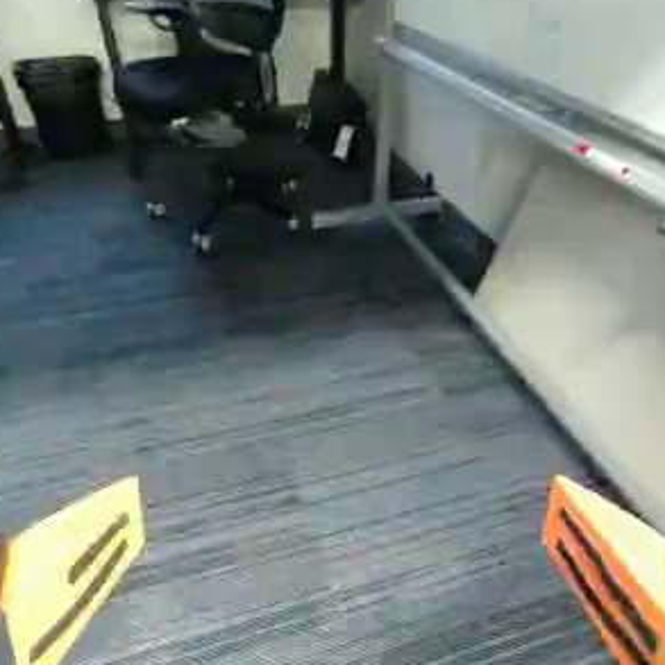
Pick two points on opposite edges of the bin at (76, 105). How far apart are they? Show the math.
Real size ≈ 31.3 cm
Opposite edges: (32, 111), (100, 102)
Size in pixels = √((100 - 32)² + (111 - 102)²) = 69 px
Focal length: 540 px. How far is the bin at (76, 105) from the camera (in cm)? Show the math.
Distance from the camera = focal length × real size / size in pixels = 540 × 31.3 / 69 = 245.0 cm
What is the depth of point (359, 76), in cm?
278.4
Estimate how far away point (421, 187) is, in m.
2.300
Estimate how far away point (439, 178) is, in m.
2.168
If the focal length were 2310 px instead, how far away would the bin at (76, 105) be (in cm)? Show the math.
Distance from the camera = focal length × real size / size in pixels = 2310 × 31.3 / 69 = 1047.9 cm
